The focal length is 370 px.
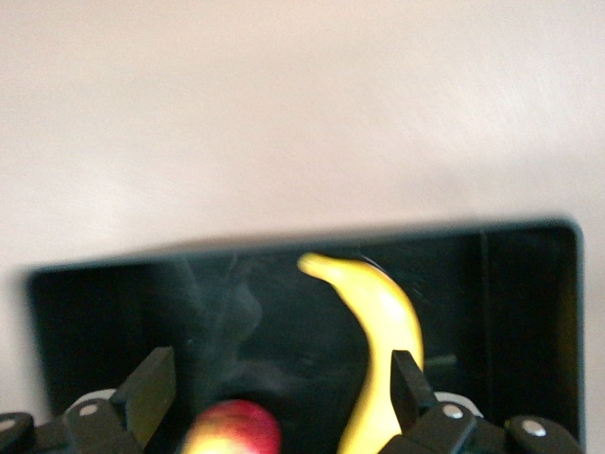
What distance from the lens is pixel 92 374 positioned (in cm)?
27.0

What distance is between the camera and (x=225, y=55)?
0.918 feet

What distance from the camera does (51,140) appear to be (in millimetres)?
297

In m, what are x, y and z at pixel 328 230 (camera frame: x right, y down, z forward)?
(0.018, -0.001, 0.293)

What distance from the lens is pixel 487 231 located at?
0.279m

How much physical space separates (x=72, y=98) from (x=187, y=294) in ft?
0.599

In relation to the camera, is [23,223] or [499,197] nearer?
[499,197]

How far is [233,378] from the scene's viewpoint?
312mm

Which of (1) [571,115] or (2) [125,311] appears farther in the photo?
(2) [125,311]

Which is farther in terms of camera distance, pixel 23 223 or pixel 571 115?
pixel 23 223

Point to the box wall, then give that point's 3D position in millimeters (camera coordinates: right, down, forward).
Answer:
(95,303), at (-159, 55, 277)

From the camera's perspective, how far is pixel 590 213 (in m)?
0.279

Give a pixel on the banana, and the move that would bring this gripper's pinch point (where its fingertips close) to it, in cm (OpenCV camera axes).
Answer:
[383, 322], offset (6.8, 0.5, 10.7)

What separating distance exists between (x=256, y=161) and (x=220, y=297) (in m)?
0.115

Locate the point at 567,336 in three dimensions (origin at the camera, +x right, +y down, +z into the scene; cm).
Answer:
(14.6, 5.8, 20.2)

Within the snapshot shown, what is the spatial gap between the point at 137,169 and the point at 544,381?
0.327 m

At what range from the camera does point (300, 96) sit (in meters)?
0.281

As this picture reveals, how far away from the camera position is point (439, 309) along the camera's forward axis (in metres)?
0.293

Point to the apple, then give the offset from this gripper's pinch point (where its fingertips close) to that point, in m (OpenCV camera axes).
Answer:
(235,430), offset (-0.040, 0.083, 0.100)

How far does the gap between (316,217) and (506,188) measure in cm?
14.8
